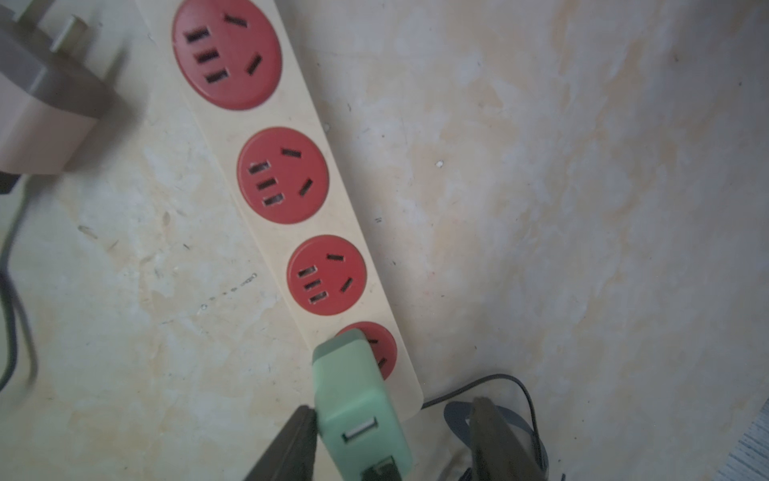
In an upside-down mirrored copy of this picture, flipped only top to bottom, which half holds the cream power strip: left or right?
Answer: left
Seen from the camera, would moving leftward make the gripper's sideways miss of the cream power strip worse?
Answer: no
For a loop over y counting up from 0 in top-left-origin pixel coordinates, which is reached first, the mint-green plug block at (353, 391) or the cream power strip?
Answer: the cream power strip
